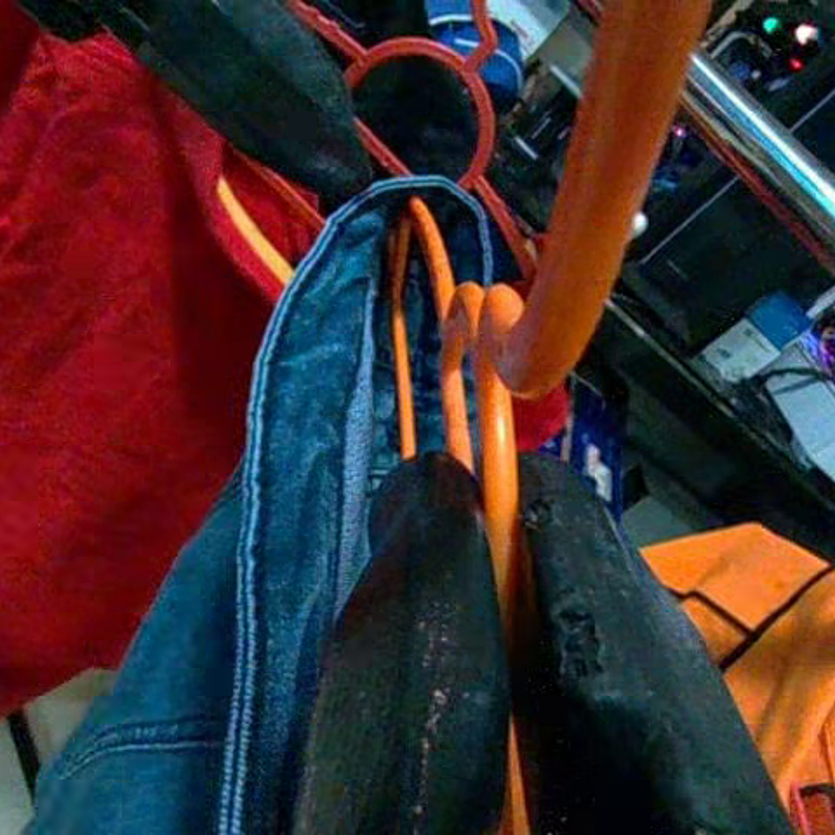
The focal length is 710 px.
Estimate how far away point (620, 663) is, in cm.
6.0
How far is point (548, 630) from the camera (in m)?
0.064
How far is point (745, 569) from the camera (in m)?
0.375
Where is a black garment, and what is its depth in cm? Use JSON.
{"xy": [411, 717], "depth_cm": 5.7}
